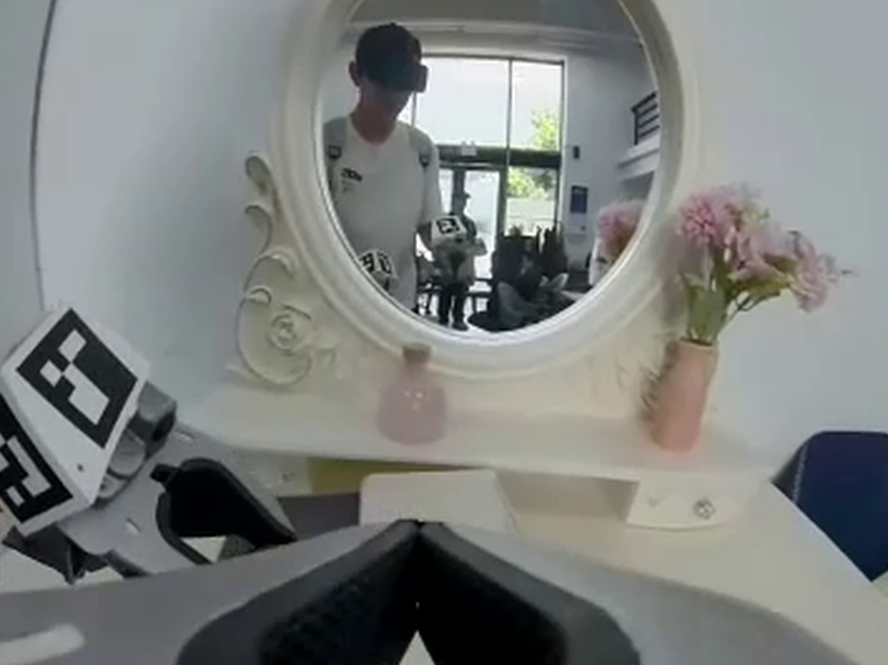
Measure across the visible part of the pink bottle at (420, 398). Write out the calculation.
Actual size ≈ 7.1 cm
Edges: (384, 391), (446, 403)
Size in the image = sqrt((446 - 384)^2 + (403 - 391)^2) = 63 px
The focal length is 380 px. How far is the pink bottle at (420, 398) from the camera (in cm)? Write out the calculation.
Distance = focal length * actual size / size in the image = 380 * 7.1 / 63 = 42.8 cm
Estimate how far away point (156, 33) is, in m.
0.413
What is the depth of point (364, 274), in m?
0.469
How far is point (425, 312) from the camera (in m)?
0.493
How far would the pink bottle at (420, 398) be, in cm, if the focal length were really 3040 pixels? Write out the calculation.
Distance = focal length * actual size / size in the image = 3040 * 7.1 / 63 = 342.6 cm
